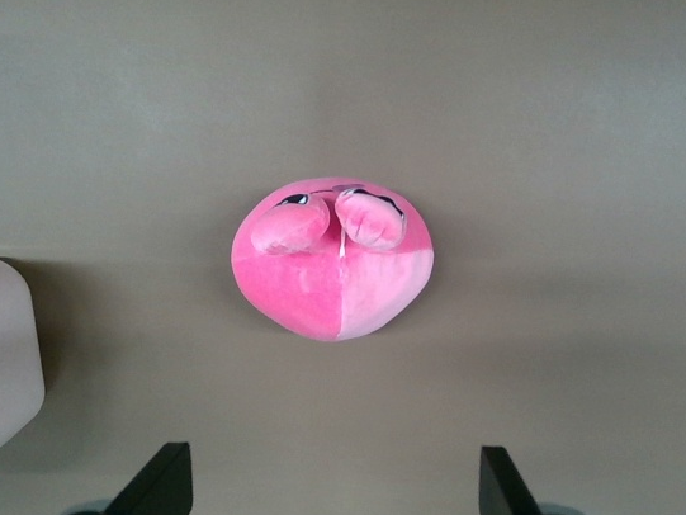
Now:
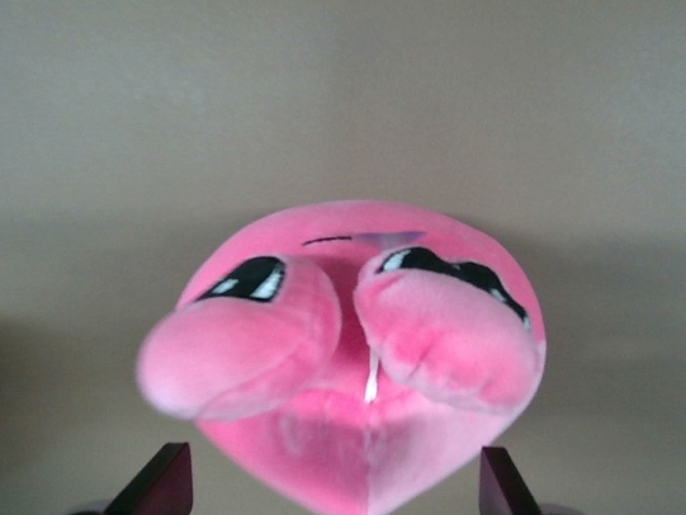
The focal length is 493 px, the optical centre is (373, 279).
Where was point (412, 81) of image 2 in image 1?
[360, 114]
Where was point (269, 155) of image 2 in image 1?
[278, 156]
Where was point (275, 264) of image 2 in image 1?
[303, 195]
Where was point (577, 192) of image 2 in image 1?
[455, 174]
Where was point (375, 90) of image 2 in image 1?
[340, 119]
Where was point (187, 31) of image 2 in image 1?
[230, 85]
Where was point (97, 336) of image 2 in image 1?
[170, 270]
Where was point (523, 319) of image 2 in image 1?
[401, 214]
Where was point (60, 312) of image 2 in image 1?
[146, 255]
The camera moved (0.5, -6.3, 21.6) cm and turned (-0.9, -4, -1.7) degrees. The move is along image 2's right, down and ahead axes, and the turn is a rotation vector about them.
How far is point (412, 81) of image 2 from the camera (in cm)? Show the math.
Same point in image 1: (360, 114)
Lens distortion: small
Corrected for the turn = (360, 114) rotated by (0.9, 4, 1.7) degrees = (400, 105)
Parallax in y = 105 - 81 = 24 px
Pixels from centre = 105 - 279 = -174 px
Depth = (focal length × move down - pixels from centre × move ahead) / parallax = (493 × (-6.3) - (-174) × 21.6) / 24 = (-3105.9 - (-3758.4)) / 24 = 652.5 / 24 = 27.2 cm
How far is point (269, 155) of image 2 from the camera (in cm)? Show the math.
Same point in image 1: (278, 156)
Lens distortion: small
Corrected for the turn = (278, 156) rotated by (0.9, 4, 1.7) degrees = (317, 147)
Parallax in x = 317 - 269 = 48 px
Pixels from centre = 317 - 373 = -56 px
Depth = (focal length × move right - pixels from centre × move ahead) / parallax = (493 × 0.5 - (-56) × 21.6) / 48 = (246.5 - (-1209.6)) / 48 = 1456.1 / 48 = 30.3 cm
